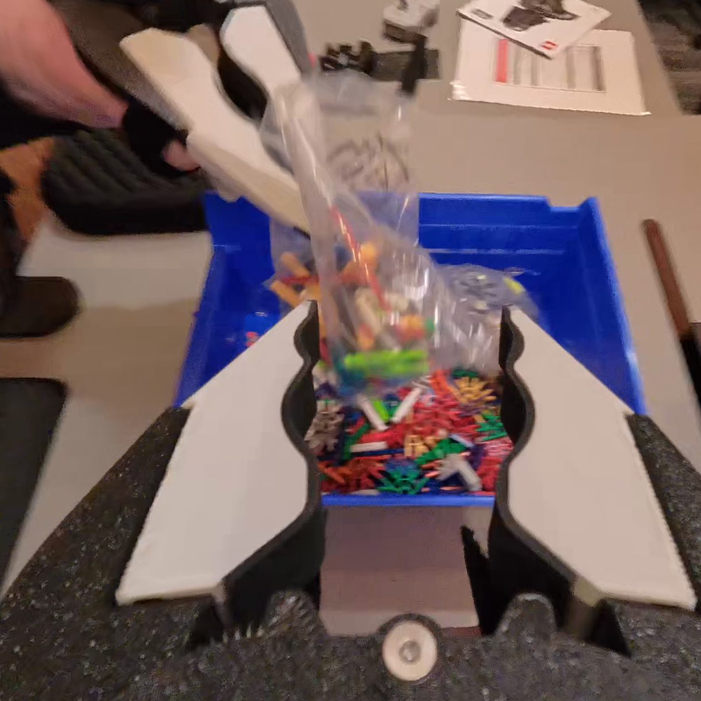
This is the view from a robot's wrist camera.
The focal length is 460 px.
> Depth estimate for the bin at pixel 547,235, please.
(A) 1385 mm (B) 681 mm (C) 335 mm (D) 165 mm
C
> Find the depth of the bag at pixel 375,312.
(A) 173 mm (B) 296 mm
A
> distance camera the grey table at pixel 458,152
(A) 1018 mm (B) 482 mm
B
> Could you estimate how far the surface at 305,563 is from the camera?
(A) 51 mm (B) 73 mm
B
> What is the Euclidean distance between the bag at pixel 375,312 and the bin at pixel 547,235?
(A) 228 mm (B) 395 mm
A
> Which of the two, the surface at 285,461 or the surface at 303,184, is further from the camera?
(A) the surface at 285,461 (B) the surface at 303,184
B
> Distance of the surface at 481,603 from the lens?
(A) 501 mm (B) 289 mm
B
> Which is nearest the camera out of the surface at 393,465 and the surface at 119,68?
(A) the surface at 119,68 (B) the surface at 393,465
A
